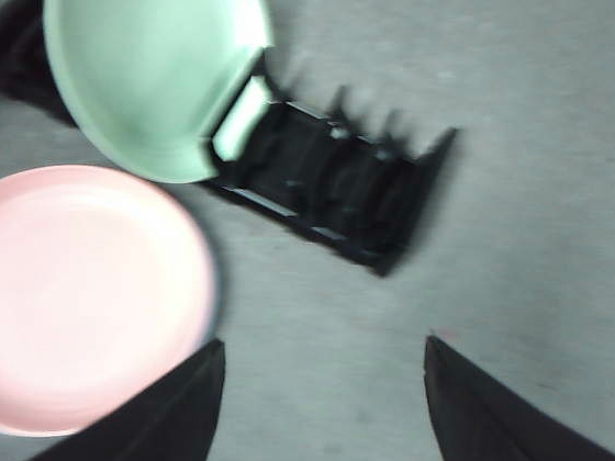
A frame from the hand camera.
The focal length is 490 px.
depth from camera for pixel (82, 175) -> Approximately 16 inches.
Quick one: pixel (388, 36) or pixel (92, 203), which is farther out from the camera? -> Pixel (388, 36).
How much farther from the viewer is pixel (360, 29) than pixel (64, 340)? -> Approximately 6 inches.
